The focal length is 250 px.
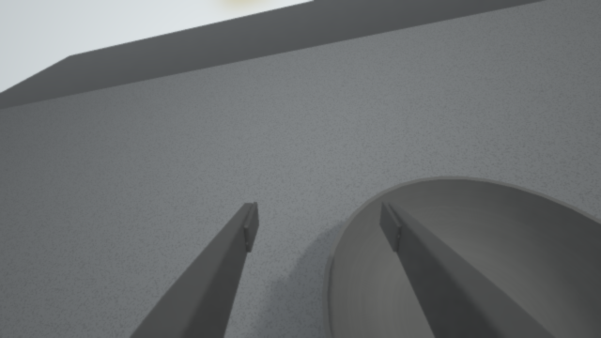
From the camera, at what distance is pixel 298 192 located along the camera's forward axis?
254 millimetres

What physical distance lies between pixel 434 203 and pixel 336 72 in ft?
1.05

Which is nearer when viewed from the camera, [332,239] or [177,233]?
[332,239]

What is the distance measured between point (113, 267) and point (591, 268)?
35.5 centimetres

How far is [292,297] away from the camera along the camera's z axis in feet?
0.59

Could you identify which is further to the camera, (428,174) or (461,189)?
(428,174)

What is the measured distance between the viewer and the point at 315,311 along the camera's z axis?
0.17 meters

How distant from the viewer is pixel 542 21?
0.43 m

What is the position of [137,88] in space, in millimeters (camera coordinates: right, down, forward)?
(-385, -190, 579)

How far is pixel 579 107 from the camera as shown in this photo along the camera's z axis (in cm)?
26.3

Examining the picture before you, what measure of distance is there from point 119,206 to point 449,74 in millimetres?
475

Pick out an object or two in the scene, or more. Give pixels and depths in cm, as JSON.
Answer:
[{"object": "bowl", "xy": [489, 235], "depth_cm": 17.2}]

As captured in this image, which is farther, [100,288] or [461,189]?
[100,288]

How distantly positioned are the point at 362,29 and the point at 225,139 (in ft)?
8.33

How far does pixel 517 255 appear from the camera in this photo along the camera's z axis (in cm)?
16.2

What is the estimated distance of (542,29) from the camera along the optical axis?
0.40 meters

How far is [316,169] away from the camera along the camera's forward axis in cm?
27.2

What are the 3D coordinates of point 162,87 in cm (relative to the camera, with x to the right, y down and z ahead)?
(-30.9, -18.2, 55.0)
